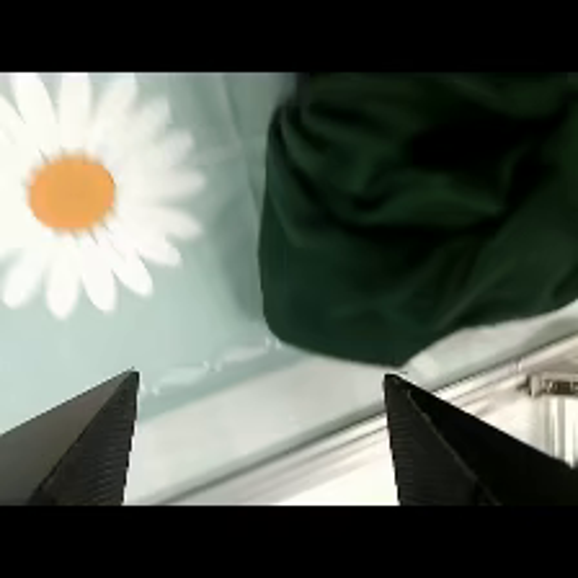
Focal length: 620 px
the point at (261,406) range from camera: 14.0 in
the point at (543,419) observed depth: 17.1 in
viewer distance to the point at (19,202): 10.9 in
